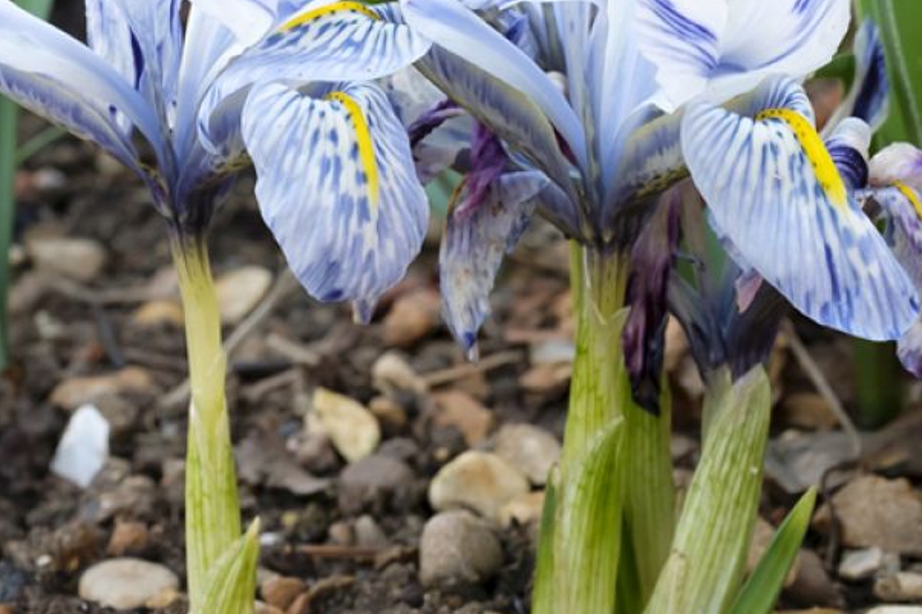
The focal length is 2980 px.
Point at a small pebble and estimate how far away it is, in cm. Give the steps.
Location: (477, 486)
Opposite edges: (431, 487), (527, 481)
Size in pixels = √((527 − 431)² + (487 − 481)²) = 96 px
True size ≈ 1.6 cm
Distance from the camera = focal length × true size ÷ size in pixels = 2980 × 1.6 ÷ 96 = 49.7 cm
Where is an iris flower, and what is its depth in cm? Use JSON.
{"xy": [184, 104], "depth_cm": 38.1}
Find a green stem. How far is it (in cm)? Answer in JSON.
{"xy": [213, 480], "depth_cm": 39.5}
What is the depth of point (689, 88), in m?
0.352
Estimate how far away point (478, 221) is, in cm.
38.3
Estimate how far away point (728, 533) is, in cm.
39.3
